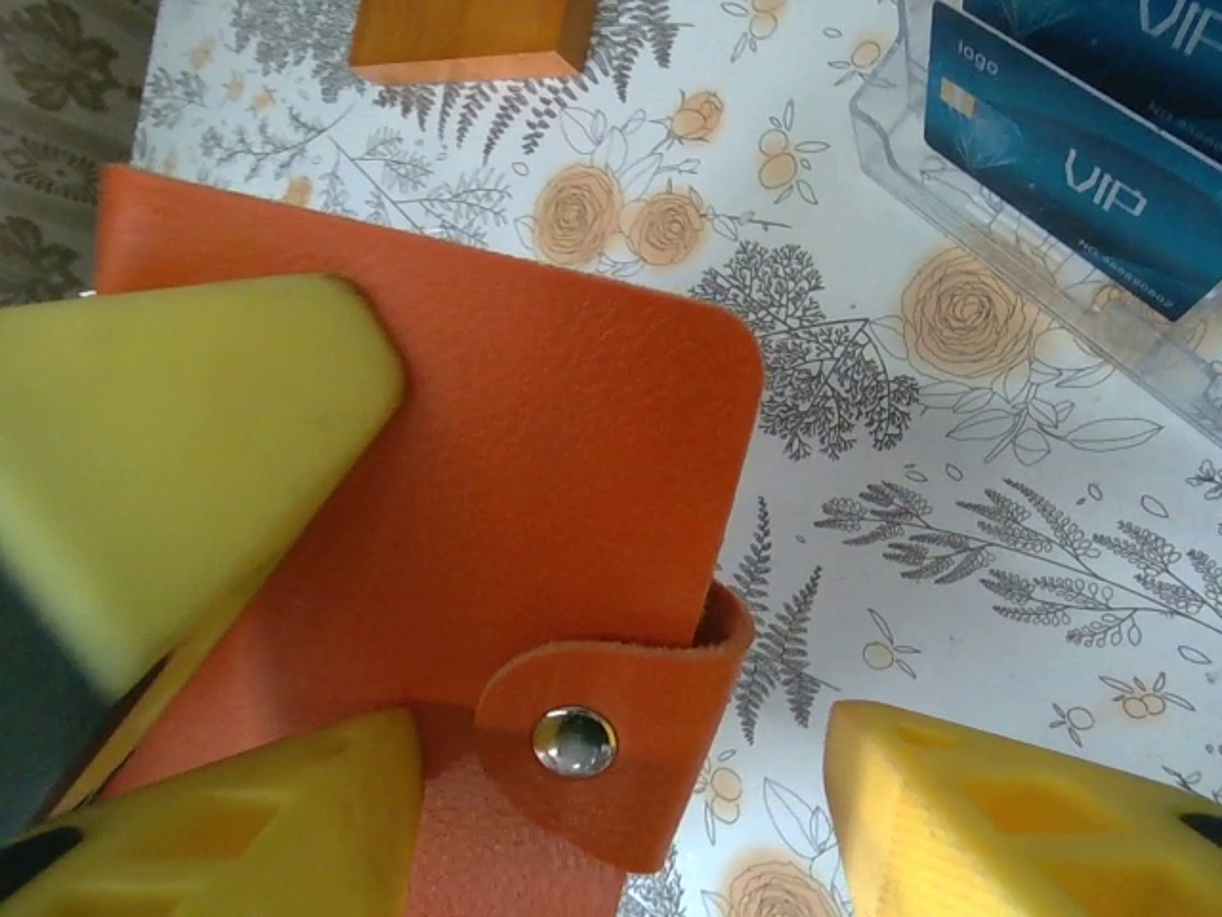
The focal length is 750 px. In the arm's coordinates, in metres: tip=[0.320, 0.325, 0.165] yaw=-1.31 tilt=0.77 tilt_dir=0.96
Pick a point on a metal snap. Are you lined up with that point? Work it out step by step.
Metal snap: at (571, 744)
Where the gripper would land, going straight down: (626, 742)
Offset right in the image: about 0.001 m
Offset up in the image: about 0.002 m
Image right, in the arm's axes = (cos(yaw), sin(yaw)) = (cos(-1.31), sin(-1.31)) = (0.258, -0.966)
Image up, in the arm's axes = (-sin(yaw), cos(yaw)) = (0.966, 0.258)
Move = offset right * image right + offset up * image up = 0.001 * (0.258, -0.966) + 0.002 * (0.966, 0.258) = (0.002, 0.000) m
Goal = tip + move = (0.320, 0.325) + (0.002, 0.000) = (0.322, 0.325) m
Length of the move = sqrt(0.002^2 + 0.000^2) = 0.002 m
Lined up (within 0.02 m)? 0.002 < 0.02, so yes
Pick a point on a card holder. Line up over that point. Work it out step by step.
Card holder: at (499, 478)
Where the gripper would land, going straight down: (626, 742)
Offset right in the image: about -0.002 m
Offset up in the image: about 0.032 m
Image right, in the arm's axes = (cos(yaw), sin(yaw)) = (cos(-1.31), sin(-1.31)) = (0.258, -0.966)
Image up, in the arm's axes = (-sin(yaw), cos(yaw)) = (0.966, 0.258)
Move = offset right * image right + offset up * image up = -0.002 * (0.258, -0.966) + 0.032 * (0.966, 0.258) = (0.030, 0.010) m
Goal = tip + move = (0.320, 0.325) + (0.030, 0.010) = (0.350, 0.335) m
Length of the move = sqrt(0.030^2 + 0.010^2) = 0.032 m
Lined up to begin with (within 0.02 m)? 0.032 >= 0.02, so no
